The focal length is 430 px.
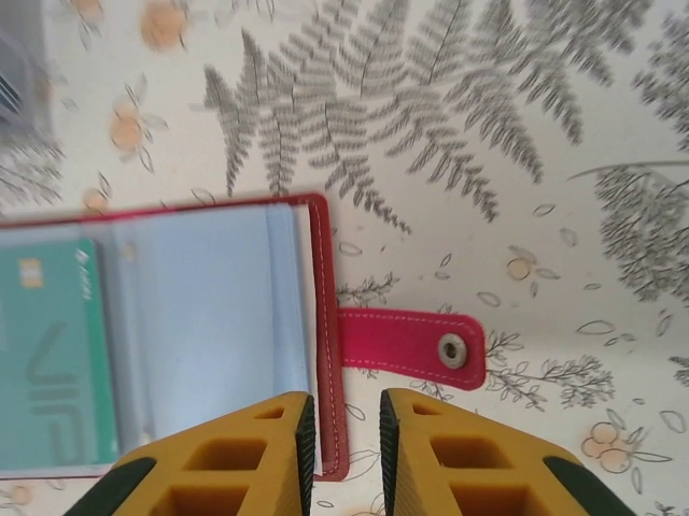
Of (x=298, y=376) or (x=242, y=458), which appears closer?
(x=242, y=458)

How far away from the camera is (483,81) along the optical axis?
0.146 meters

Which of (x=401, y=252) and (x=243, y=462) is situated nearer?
(x=243, y=462)

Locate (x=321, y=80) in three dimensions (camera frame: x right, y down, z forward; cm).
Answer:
(-0.9, -6.5, 15.4)

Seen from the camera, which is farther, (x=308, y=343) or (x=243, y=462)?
(x=308, y=343)

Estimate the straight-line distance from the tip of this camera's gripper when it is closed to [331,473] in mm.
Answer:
76

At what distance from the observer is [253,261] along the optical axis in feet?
0.499

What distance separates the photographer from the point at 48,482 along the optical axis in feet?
0.575

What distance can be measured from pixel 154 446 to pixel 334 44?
0.460ft

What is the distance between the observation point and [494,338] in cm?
14.7

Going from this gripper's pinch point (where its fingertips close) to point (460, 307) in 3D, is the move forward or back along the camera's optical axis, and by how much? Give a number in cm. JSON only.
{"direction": "forward", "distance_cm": 5.5}

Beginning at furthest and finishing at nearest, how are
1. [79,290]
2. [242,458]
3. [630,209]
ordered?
[79,290] → [630,209] → [242,458]

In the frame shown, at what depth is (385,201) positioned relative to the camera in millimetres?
152

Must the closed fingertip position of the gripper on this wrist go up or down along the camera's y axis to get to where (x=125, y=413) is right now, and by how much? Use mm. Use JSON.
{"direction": "down", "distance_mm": 27}

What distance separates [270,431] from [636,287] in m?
0.130

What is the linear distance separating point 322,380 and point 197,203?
3.21 inches

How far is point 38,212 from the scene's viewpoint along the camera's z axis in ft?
0.568

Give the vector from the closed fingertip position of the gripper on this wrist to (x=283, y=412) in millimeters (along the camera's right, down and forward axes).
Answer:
(-12, -5, -14)

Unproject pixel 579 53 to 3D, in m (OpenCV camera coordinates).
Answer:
(0.078, -0.068, 0.141)

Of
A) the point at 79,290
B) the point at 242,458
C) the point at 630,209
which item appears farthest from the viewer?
the point at 79,290

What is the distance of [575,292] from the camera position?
0.143 meters

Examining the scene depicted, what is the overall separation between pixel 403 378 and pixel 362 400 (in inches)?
0.67

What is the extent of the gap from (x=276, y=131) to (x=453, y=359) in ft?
0.332

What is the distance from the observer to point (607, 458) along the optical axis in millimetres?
142

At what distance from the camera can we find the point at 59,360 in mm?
162

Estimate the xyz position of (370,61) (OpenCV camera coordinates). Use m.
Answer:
(0.009, -0.070, 0.151)

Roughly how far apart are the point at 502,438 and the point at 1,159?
0.693 ft
